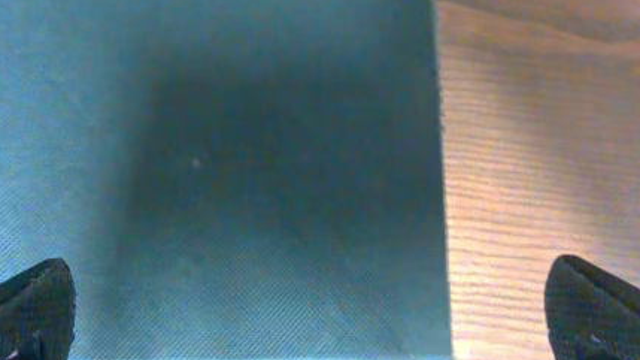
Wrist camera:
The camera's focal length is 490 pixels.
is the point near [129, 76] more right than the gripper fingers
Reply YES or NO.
NO
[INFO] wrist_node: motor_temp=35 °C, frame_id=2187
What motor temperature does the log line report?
35 °C
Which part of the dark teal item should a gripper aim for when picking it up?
Aim for an edge, such as the one on its right side, because its broad face offers nothing to pinch.
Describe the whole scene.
A dark teal item with a finely textured surface fills most of the view, with a shadow falling across it. To its right is a brown surface with wood grain. Two dark gripper fingertips show at the bottom left and bottom right corners.
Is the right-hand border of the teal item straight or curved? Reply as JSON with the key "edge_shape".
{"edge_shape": "straight"}
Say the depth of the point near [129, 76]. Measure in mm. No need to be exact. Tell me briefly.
It's about 138 mm away.
